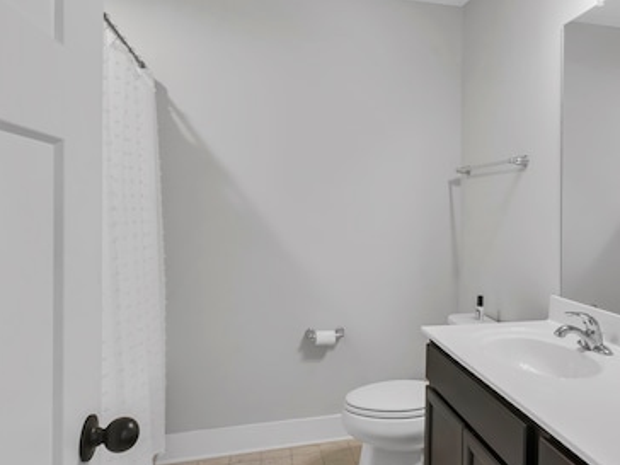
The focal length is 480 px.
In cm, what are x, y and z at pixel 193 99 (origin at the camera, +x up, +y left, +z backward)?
(67, 56, -252)

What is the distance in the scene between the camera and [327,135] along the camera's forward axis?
8.54 ft

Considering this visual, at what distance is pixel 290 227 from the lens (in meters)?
2.62

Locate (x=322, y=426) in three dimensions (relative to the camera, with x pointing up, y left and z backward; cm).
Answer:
(-105, -9, -267)

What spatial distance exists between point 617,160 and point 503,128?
0.75 meters

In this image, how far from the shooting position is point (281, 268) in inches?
104

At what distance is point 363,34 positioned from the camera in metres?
2.58

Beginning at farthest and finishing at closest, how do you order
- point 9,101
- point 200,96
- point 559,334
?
point 200,96 → point 559,334 → point 9,101

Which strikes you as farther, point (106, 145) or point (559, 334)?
point (106, 145)

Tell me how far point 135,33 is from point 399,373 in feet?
7.36

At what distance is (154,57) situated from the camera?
2499 mm

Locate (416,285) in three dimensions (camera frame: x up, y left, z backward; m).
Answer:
(-0.30, -0.62, -2.69)

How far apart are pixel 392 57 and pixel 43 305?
235 centimetres

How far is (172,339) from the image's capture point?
8.50 ft

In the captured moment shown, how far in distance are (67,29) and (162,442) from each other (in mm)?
2114

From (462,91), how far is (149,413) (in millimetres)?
2231

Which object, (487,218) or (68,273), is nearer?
(68,273)

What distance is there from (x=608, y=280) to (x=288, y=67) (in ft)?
6.13

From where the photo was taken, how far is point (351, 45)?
2.57 metres

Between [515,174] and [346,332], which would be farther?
[346,332]

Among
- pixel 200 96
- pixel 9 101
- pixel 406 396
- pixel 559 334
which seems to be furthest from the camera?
pixel 200 96

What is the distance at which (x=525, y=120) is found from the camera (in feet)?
6.36

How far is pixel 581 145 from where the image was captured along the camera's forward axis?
5.23 feet
